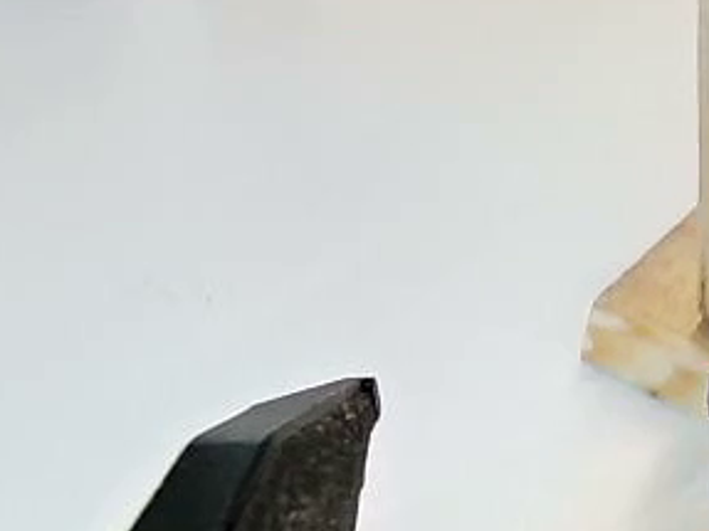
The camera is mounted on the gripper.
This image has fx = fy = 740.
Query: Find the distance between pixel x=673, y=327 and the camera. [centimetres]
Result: The camera is 19.6 cm from pixel x=673, y=327.
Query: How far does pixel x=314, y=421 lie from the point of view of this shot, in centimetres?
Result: About 8.3 cm.
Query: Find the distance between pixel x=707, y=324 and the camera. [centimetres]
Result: Somewhere near 19.4 cm.
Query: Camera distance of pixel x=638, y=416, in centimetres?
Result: 20.4 cm from the camera.
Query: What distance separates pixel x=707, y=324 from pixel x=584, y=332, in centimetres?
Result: Approximately 4.7 cm.
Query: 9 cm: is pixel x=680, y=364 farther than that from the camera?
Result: yep
